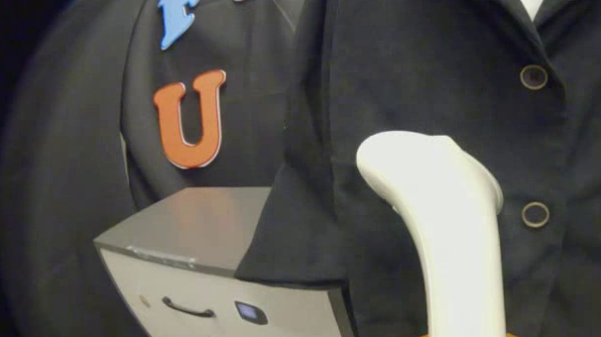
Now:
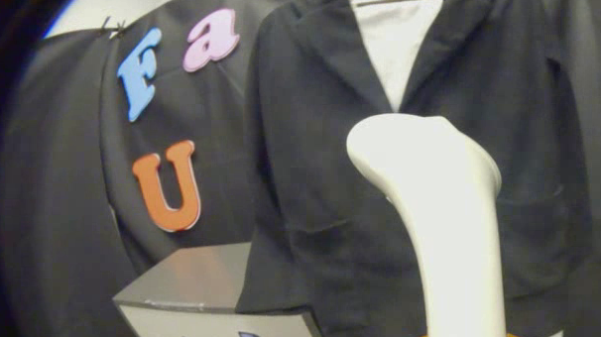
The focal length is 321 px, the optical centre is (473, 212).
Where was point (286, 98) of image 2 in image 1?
out of view
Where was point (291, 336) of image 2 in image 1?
[305, 316]
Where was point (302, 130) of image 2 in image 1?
[389, 32]
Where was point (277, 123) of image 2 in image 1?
[351, 21]
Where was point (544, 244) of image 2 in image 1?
out of view
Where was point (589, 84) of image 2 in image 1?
out of view
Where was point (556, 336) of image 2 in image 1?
out of view
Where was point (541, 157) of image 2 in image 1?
out of view
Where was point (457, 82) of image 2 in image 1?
out of view
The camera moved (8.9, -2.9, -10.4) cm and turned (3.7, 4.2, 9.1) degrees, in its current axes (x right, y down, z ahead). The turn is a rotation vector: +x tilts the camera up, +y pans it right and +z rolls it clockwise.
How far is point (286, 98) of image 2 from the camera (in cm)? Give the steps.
Same point in image 1: out of view, so can't triangulate
Estimated depth ≈ 30.5 cm
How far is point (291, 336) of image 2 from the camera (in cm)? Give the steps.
Same point in image 1: (305, 316)
Lens distortion: too large to triangulate
Estimated depth ≈ 38.1 cm
